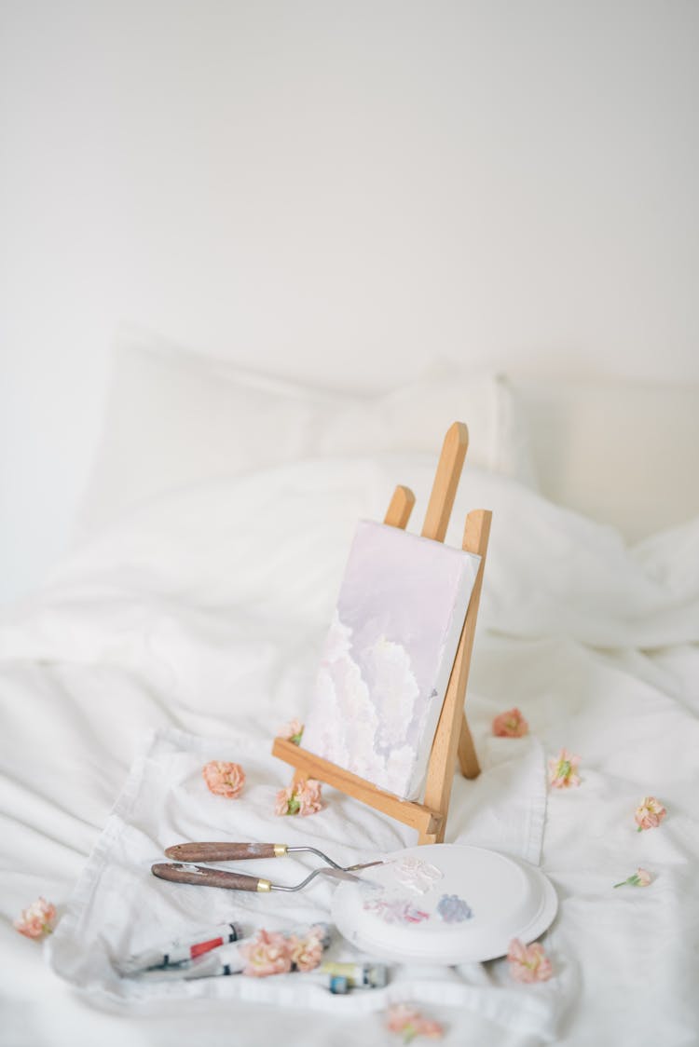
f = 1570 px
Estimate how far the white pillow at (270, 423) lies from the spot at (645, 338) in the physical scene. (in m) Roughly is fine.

roughly 0.6 metres

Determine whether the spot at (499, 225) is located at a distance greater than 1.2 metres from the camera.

yes

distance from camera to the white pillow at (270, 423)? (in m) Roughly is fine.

roughly 2.1 metres

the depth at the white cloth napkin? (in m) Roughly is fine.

roughly 1.4 metres

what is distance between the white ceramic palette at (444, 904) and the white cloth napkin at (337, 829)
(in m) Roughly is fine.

roughly 0.2 metres

